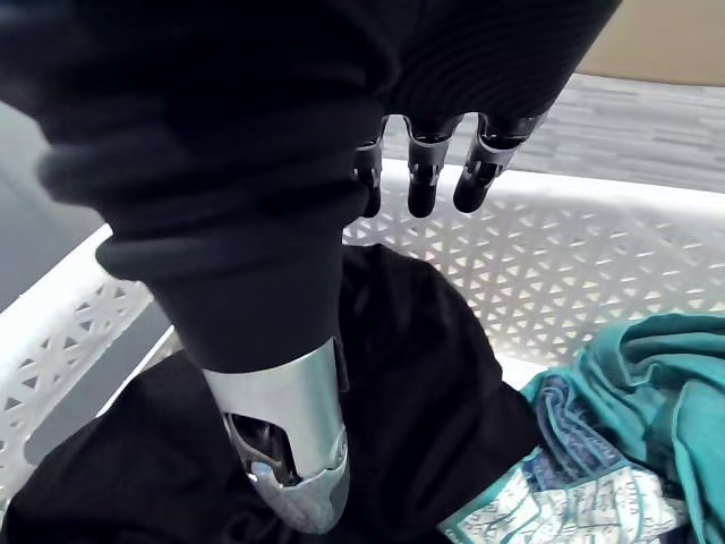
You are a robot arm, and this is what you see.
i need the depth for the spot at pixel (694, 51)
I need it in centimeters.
I'd estimate 19.9 cm.
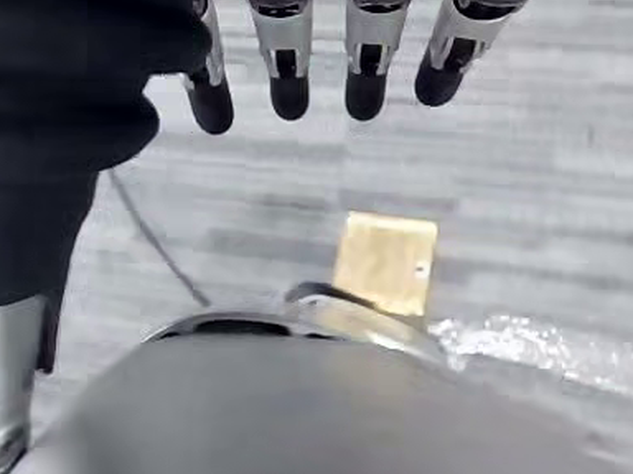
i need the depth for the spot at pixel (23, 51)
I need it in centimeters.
I'd estimate 5.8 cm.
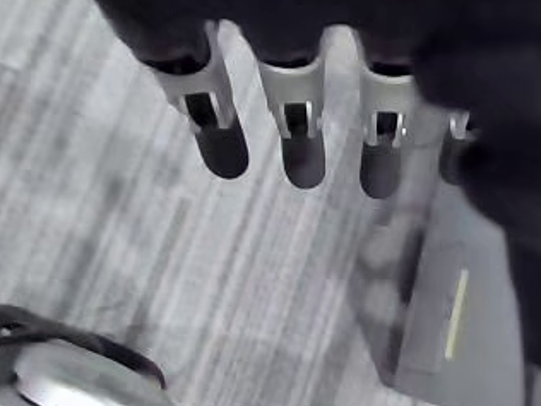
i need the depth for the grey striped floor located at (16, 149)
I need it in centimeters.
I'd estimate 59.0 cm.
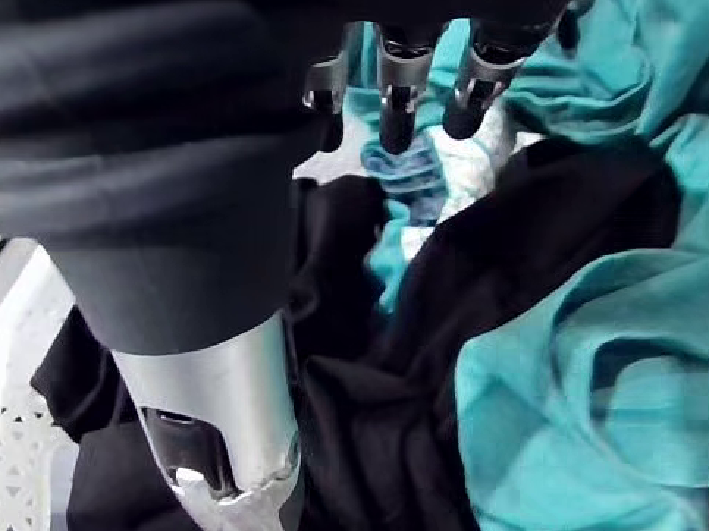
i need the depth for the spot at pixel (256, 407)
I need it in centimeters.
I'd estimate 7.4 cm.
